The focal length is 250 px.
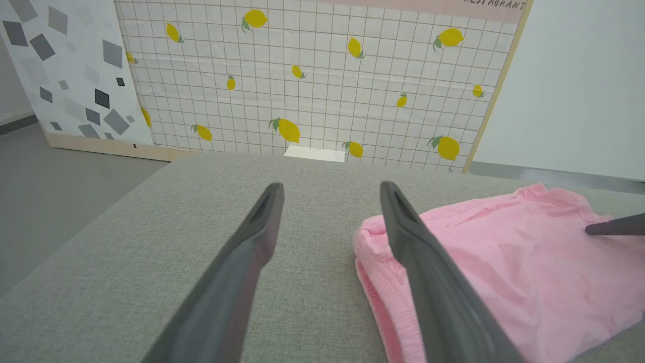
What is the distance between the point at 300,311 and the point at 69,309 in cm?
19.3

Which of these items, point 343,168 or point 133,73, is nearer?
point 343,168

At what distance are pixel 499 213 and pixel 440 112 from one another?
25.55 inches

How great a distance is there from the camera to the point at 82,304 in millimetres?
198

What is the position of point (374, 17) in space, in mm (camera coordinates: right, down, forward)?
(162, -461, 734)

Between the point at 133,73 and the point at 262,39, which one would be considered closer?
the point at 262,39

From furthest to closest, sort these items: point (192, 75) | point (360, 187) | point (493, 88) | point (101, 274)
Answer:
point (192, 75)
point (493, 88)
point (360, 187)
point (101, 274)

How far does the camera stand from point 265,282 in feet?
0.731

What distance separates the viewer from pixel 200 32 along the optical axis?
2.627 ft

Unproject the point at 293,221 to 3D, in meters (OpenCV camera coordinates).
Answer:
(-0.031, 0.058, 0.293)

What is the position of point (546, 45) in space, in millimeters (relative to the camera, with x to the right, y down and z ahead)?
(806, -449, 839)

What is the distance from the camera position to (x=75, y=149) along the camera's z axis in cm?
113.8

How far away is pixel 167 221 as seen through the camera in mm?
290

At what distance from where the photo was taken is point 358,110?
2.893 feet

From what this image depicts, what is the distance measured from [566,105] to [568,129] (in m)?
0.116

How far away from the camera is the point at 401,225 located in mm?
102

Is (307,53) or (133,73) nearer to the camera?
(307,53)

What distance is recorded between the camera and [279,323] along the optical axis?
0.630 ft

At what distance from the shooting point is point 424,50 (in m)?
0.763

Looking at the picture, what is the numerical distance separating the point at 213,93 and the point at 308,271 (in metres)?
0.862

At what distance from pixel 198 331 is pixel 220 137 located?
103.3 centimetres

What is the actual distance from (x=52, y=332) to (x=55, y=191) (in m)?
1.093

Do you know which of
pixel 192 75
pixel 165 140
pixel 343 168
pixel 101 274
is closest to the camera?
pixel 101 274
